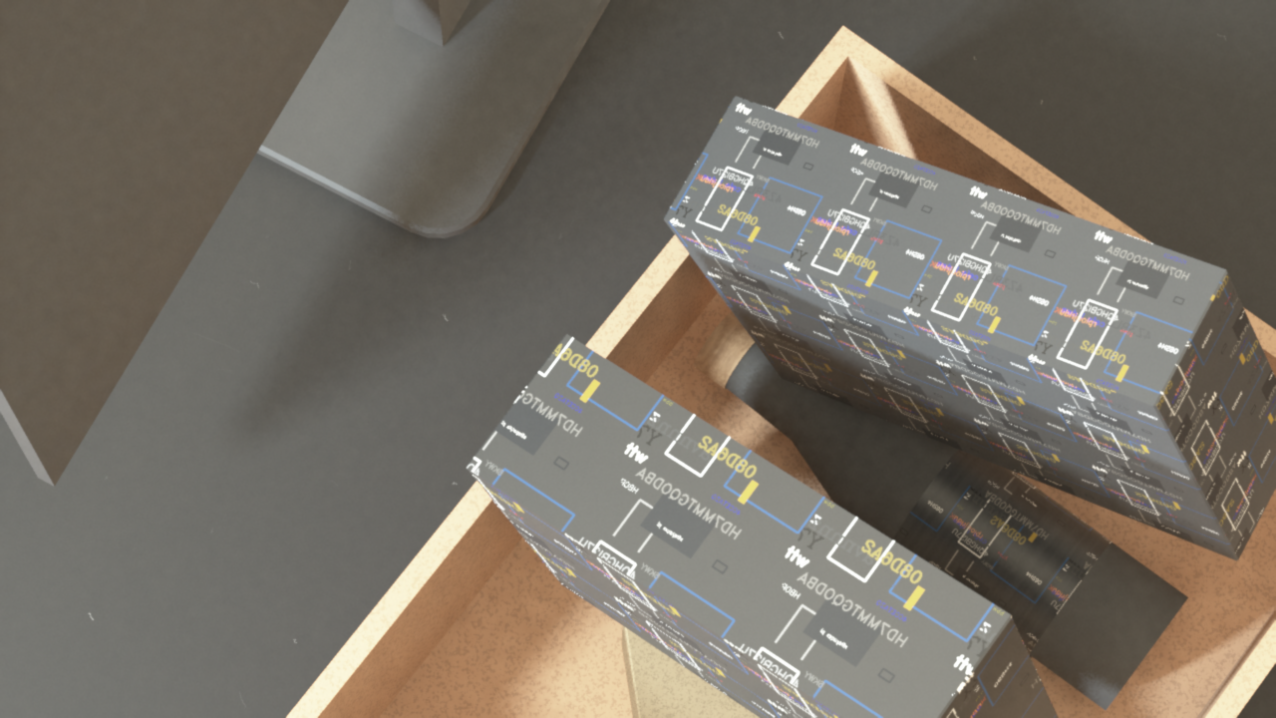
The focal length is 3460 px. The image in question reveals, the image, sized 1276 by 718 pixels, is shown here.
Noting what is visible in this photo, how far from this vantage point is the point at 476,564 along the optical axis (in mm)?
1461

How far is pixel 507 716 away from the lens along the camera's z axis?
1.493m

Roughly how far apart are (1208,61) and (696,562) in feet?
1.433

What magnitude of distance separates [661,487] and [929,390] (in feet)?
0.456

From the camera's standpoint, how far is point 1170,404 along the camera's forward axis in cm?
126.8

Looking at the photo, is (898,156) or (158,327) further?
(158,327)

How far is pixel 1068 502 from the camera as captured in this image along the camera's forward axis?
60.04 inches

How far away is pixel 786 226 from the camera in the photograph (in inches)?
53.00

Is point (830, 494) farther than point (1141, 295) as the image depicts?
Yes

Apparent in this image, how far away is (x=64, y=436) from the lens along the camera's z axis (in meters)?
1.402

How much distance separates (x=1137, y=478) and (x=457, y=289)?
13.84 inches

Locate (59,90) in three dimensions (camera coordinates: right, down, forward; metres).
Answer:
(-0.199, -0.092, 1.189)

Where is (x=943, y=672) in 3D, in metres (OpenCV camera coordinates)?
(0.111, 0.114, 1.256)

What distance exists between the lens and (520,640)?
150.3 cm

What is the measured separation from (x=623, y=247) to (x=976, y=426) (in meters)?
0.227

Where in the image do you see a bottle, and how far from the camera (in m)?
(967, 524), 1.460 m

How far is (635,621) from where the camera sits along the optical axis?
1.407m
